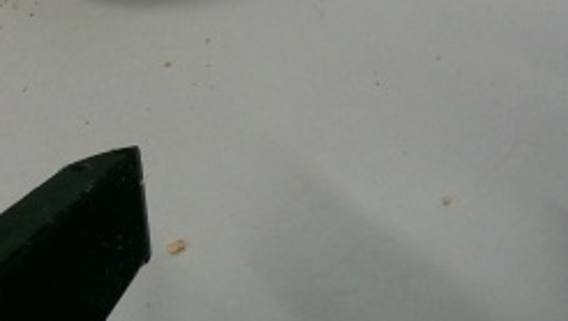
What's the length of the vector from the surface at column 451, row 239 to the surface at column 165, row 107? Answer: 0.097 metres
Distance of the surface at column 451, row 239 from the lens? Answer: 0.114 metres
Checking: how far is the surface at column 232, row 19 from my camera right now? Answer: 0.177 metres
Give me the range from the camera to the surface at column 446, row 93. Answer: 0.134 metres
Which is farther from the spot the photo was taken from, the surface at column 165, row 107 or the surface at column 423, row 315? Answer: the surface at column 165, row 107
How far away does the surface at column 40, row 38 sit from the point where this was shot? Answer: 0.203 metres
